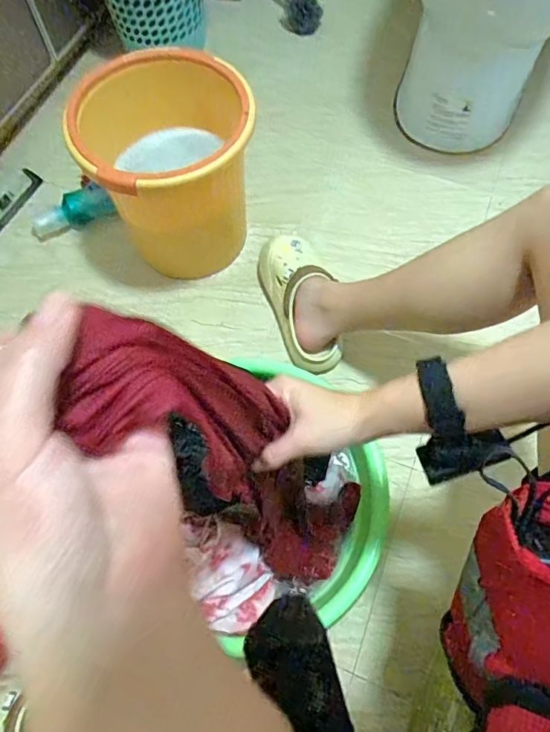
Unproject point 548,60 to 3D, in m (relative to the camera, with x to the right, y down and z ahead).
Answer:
(0.528, -0.592, 0.949)

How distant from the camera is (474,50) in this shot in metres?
0.81

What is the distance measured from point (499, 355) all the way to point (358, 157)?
75.2 centimetres

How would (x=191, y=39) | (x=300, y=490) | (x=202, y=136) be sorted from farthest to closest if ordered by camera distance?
(x=191, y=39) → (x=202, y=136) → (x=300, y=490)

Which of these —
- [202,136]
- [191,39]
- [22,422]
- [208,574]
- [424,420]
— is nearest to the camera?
[22,422]

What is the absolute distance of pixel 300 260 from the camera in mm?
810

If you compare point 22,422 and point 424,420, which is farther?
point 424,420

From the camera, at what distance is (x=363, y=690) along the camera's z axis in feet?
2.04

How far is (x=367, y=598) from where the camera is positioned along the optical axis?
2.237 ft

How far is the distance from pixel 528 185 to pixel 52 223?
925mm

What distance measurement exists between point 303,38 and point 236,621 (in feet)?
4.06

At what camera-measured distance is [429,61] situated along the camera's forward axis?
85.8 centimetres

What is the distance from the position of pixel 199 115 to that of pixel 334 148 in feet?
1.01

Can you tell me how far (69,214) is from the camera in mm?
904

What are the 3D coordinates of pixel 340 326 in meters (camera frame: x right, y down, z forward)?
(0.099, -0.061, 0.747)

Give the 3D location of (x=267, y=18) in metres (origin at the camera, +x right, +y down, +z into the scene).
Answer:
(-0.016, -0.811, 1.144)

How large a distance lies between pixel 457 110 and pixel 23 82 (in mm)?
883

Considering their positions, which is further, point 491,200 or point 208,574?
point 491,200

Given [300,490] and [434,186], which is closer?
[300,490]

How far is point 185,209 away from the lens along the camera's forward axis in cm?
76.6

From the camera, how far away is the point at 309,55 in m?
1.20

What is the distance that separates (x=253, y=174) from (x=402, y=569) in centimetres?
76.2

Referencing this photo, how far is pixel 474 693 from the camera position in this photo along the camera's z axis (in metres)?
0.38
